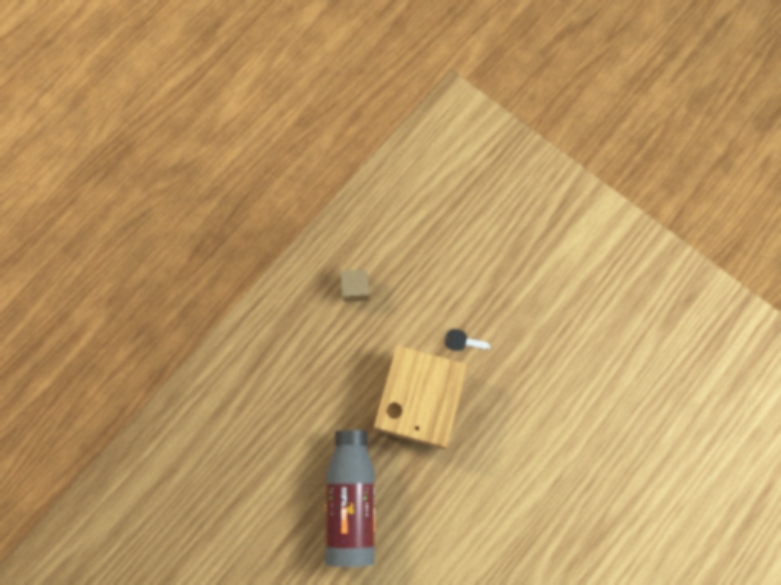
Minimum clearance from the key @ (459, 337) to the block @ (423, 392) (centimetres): 1.7
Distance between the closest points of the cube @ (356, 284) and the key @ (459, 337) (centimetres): 8.2
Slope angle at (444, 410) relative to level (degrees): 0
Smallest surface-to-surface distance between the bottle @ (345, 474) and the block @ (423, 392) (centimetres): 0.7
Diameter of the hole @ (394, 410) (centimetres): 1.5
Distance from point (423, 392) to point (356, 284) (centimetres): 12.4
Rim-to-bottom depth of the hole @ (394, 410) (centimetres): 1.1
